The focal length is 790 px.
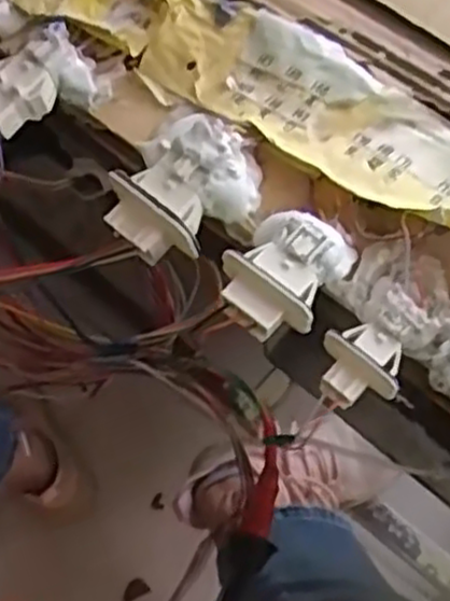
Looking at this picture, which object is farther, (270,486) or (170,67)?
(270,486)

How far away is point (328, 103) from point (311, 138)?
18 millimetres

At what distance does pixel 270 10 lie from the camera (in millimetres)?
347

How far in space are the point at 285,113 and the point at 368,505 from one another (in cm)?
58.0

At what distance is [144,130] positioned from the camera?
339mm

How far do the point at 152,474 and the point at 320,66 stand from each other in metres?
0.815

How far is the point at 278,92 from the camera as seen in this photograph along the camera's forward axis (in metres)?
0.329

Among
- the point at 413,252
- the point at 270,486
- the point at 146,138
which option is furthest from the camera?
the point at 270,486

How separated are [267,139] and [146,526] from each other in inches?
33.25

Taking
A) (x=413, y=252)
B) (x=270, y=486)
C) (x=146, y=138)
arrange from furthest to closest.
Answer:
(x=270, y=486) → (x=146, y=138) → (x=413, y=252)

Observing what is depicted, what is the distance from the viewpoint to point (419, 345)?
284 millimetres

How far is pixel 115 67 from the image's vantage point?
1.150 feet

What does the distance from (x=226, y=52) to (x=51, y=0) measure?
0.296 feet

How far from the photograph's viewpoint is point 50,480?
1.018m

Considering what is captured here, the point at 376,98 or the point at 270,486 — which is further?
the point at 270,486

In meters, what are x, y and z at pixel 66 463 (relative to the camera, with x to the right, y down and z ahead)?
(-0.212, 0.219, 1.063)

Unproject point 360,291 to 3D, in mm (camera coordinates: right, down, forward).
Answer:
(52, -3, 300)

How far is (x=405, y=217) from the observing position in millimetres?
296

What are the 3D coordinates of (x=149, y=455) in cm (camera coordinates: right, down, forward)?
(-10.1, 20.9, 106.4)

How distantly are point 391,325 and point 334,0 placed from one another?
157 mm

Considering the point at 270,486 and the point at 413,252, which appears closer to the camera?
the point at 413,252

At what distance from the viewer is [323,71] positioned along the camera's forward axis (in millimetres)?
328

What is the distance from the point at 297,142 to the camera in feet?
1.041
